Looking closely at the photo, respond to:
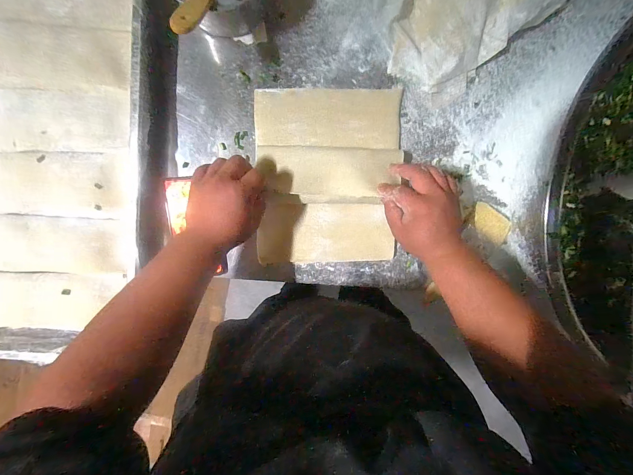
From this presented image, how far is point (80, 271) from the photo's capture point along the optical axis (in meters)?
0.44

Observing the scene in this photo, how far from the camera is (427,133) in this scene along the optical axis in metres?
0.48

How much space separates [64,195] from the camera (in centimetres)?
42.5

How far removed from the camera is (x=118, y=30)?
41.0cm

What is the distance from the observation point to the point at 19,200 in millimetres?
431

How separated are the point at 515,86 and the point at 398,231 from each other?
33.3cm

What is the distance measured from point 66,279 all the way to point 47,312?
0.230ft

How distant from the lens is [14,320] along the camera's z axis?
46.5 centimetres

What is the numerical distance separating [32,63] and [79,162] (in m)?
0.14

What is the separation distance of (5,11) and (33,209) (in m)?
0.27

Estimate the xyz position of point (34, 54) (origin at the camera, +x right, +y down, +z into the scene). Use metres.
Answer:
(-0.393, -0.254, 0.403)

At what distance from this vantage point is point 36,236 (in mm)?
429

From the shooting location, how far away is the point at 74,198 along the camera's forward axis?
42.7 centimetres

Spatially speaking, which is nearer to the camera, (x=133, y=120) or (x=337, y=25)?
(x=133, y=120)

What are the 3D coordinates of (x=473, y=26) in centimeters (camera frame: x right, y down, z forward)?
(23.2, -31.1, 42.7)

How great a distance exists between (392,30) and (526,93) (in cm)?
24.8

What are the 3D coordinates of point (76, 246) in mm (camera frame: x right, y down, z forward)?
(-357, 13, 430)

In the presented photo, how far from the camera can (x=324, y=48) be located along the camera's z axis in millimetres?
450

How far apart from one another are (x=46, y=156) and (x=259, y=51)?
1.146 ft

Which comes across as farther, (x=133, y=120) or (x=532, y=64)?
(x=532, y=64)

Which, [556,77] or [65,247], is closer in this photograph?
[65,247]
